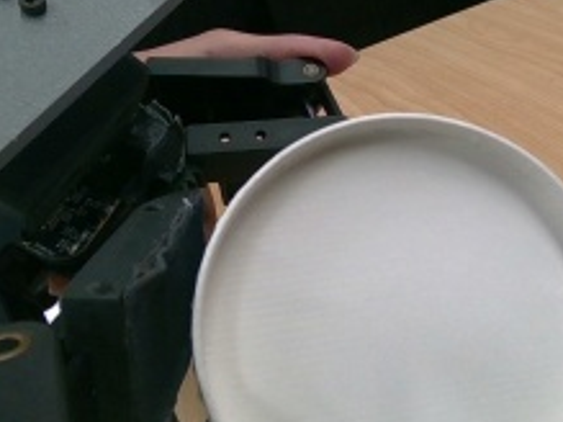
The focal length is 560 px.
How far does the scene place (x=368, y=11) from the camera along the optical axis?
1224 mm

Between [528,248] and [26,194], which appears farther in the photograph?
[26,194]

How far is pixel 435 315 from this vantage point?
72 mm

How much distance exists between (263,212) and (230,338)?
1.7cm

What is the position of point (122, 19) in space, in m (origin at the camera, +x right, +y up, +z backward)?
(-0.028, 0.035, -0.103)

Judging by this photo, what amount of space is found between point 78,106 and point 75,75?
18 mm

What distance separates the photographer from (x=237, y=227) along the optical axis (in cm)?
7.7

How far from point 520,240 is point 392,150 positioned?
0.02m

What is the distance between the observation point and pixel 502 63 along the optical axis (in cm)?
39.8

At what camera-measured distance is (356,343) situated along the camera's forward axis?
71mm

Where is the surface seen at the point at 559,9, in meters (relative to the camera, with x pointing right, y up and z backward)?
(0.234, 0.170, -0.446)

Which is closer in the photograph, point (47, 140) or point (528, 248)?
point (528, 248)

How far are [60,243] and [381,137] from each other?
9.2 centimetres

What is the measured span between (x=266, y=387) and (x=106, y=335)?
2.0cm

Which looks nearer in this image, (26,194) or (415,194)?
(415,194)

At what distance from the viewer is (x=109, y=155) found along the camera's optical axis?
0.469ft

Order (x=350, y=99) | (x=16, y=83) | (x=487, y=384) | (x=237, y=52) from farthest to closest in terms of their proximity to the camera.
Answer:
(x=350, y=99) > (x=237, y=52) > (x=16, y=83) > (x=487, y=384)

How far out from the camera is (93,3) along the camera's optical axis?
0.10m

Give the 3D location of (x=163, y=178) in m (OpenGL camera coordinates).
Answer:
(-0.030, 0.008, -0.149)

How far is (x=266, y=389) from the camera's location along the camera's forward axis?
0.228 ft

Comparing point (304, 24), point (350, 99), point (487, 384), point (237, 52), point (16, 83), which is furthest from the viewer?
point (304, 24)

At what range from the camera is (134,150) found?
0.481 feet

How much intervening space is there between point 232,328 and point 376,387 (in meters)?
0.02
